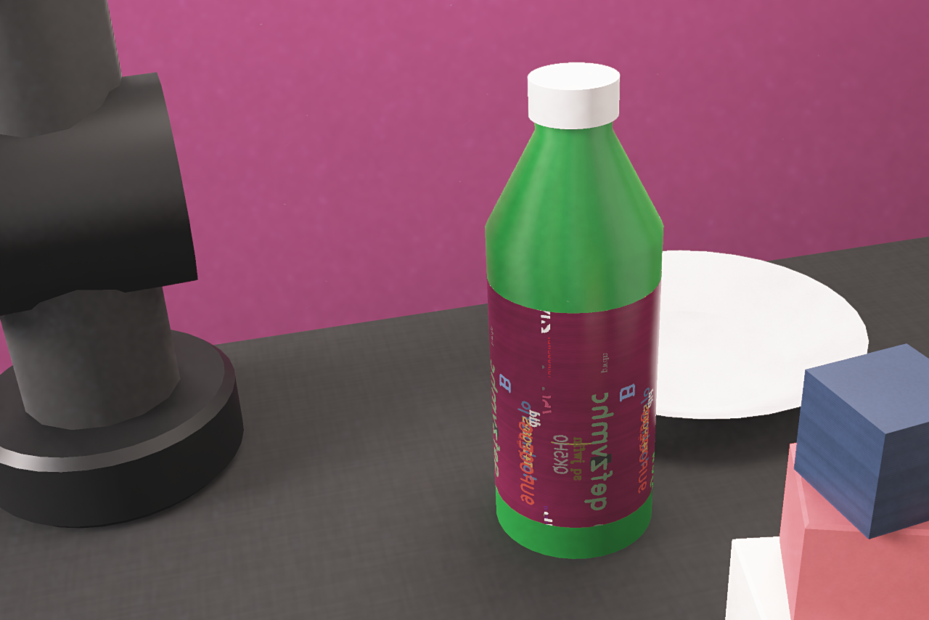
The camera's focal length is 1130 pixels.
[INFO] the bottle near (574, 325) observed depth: 14.9 inches
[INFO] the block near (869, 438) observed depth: 9.4 inches
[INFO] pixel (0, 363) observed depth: 31.0 inches
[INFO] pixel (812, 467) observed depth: 10.3 inches
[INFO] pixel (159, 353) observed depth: 18.3 inches
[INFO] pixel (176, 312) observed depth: 31.5 inches
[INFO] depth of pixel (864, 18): 32.2 inches
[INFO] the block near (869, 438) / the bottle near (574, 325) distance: 5.9 inches
